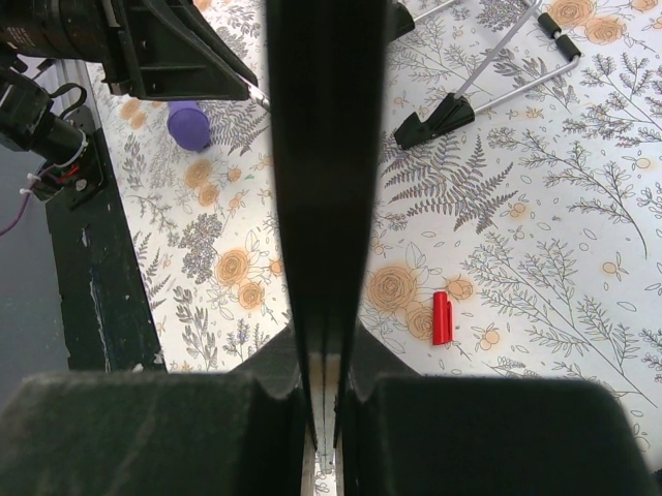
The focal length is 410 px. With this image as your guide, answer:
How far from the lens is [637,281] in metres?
0.281

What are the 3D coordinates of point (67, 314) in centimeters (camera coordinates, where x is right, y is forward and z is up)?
(-32.5, 49.6, -7.7)

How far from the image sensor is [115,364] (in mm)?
437

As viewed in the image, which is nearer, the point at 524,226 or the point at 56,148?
the point at 524,226

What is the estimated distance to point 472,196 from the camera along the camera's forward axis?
35.0cm

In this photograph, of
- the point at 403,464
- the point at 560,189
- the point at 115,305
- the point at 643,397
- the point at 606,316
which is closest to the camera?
the point at 403,464

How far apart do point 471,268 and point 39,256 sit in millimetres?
571

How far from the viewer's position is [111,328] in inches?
18.07

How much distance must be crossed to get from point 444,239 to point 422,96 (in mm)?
159

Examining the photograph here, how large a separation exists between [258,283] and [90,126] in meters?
0.436

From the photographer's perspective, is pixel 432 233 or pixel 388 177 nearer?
pixel 432 233

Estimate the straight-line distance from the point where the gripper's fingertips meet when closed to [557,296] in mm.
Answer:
224

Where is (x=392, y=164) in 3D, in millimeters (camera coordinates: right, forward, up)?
(59, 393, 85)

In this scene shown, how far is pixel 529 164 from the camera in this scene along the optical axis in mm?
341

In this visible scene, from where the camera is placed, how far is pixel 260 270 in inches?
16.07

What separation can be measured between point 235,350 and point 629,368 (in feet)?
1.025

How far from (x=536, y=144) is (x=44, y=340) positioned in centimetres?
58.5

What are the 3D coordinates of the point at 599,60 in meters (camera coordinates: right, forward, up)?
(0.234, 0.351, 0.168)

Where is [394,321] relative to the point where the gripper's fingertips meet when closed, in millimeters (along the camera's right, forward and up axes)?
(54, 188, -38)

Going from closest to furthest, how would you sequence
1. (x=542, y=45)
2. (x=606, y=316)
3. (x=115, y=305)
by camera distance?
(x=606, y=316)
(x=542, y=45)
(x=115, y=305)

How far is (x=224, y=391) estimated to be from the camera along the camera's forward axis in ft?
0.109

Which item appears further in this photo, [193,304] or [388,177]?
[193,304]

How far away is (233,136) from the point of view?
496 millimetres

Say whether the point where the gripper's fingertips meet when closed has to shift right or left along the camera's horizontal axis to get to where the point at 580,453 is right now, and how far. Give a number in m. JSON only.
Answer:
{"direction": "right", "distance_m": 0.020}

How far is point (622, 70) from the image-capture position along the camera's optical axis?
33.9 cm

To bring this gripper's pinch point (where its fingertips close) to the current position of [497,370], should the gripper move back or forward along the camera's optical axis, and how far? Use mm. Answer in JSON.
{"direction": "forward", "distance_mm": 146}

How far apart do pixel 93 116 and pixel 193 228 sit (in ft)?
1.117
